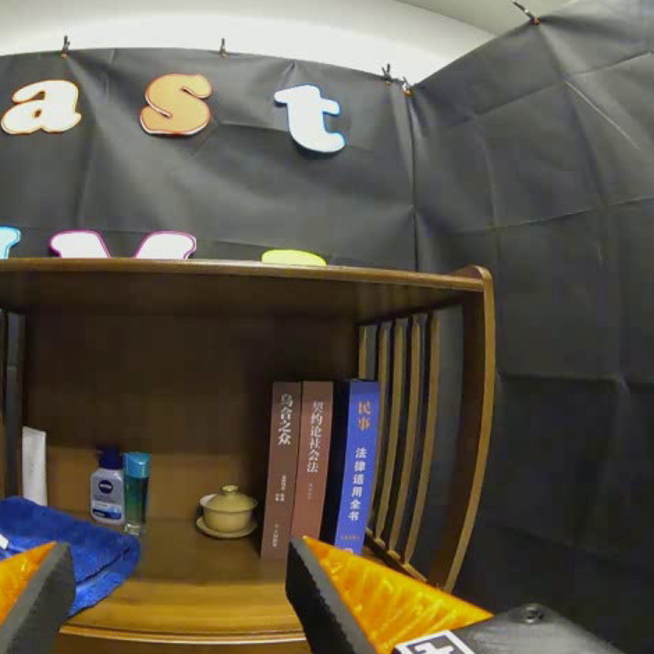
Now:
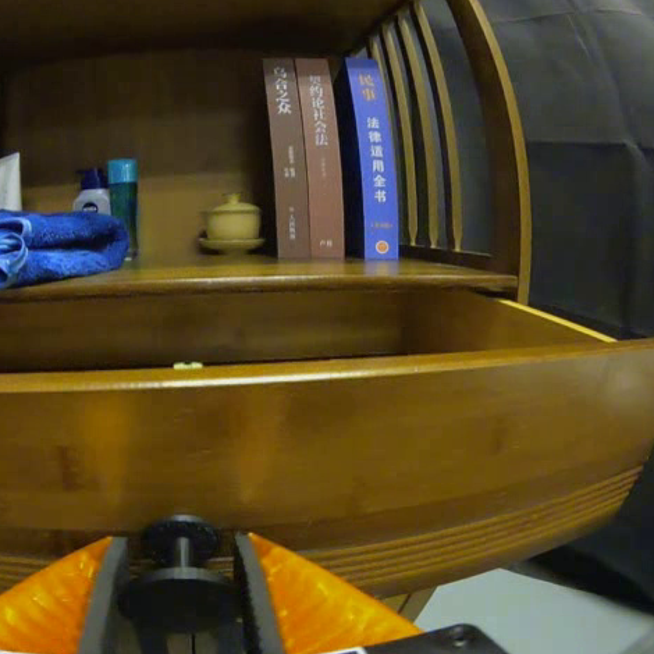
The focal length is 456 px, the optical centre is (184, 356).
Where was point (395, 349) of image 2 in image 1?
hidden
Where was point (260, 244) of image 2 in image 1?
[248, 534]
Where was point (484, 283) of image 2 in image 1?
hidden
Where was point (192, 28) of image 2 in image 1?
[213, 313]
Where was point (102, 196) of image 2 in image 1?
[117, 478]
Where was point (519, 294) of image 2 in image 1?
hidden
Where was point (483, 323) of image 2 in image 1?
hidden
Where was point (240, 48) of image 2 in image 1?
[255, 331]
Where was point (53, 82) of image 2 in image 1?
[78, 341]
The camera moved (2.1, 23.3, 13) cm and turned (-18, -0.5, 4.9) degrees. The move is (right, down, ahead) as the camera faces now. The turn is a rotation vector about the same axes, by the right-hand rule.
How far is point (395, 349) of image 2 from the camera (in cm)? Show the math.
Same point in image 1: hidden, so can't triangulate
Estimated depth ≈ 41.8 cm
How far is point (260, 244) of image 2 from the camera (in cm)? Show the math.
Same point in image 1: (248, 534)
Lens distortion: too large to triangulate
Estimated depth ≈ 53.3 cm
